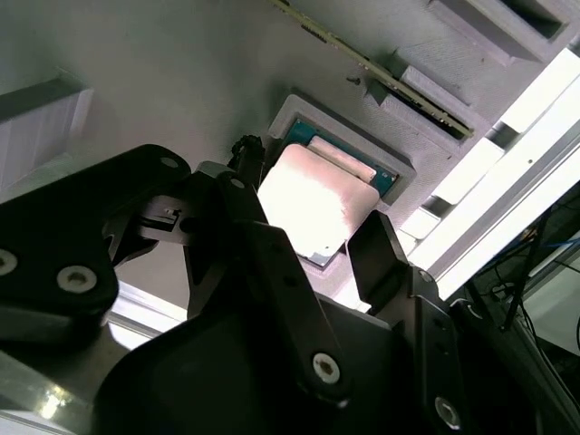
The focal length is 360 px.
the cpu at 313,204 depth (from camera): 14.6 cm
depth to the point at 238,23: 12.6 cm
more remote of the point at 117,72 and the point at 147,204: the point at 117,72
the point at 372,417 camera range: 6.6 cm
the point at 560,352 depth value: 129.3 cm
the point at 256,403 camera distance: 6.2 cm
